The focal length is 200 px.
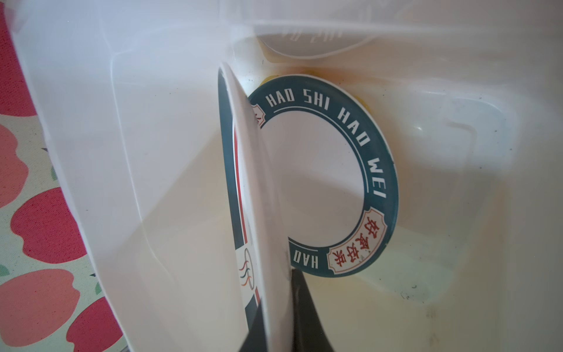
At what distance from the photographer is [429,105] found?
14.8cm

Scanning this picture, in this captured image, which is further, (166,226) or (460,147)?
(166,226)

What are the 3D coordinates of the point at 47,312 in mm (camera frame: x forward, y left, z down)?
(494, 588, 331)

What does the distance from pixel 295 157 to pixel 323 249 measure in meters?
0.087

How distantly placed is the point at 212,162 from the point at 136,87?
11.5 cm

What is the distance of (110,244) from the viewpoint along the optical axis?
0.210m

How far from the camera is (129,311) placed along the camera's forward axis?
0.598 ft

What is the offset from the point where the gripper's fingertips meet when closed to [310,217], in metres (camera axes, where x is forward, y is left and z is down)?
(0.094, -0.027, -0.009)

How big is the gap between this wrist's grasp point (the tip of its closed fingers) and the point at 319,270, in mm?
118

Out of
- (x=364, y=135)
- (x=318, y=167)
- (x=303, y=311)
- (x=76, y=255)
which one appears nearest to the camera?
(x=303, y=311)

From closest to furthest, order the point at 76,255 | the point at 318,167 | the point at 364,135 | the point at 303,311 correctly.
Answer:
the point at 303,311 → the point at 364,135 → the point at 318,167 → the point at 76,255

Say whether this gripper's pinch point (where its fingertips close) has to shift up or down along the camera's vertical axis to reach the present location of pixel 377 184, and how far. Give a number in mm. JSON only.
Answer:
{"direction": "up", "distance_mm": 41}

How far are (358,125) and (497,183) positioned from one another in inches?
4.04

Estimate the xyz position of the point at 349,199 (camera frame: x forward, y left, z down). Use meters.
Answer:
(0.163, -0.055, 0.022)

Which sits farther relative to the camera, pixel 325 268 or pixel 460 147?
pixel 325 268

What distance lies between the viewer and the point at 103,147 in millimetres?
185

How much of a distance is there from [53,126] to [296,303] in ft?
0.730

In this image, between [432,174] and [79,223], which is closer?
[432,174]

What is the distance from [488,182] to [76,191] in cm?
33.9

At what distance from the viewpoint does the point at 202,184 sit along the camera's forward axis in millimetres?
271

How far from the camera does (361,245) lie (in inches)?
6.44

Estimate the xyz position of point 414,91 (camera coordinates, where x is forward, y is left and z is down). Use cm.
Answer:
(15.1, -10.2, -5.7)

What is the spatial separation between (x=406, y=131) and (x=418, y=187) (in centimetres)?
4.6

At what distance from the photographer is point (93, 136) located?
177 millimetres

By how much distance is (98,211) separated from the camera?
19.7 cm

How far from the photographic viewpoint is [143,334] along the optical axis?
16.8 centimetres

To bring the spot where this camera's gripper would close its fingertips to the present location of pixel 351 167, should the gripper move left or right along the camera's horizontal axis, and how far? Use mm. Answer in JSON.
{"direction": "right", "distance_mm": 54}
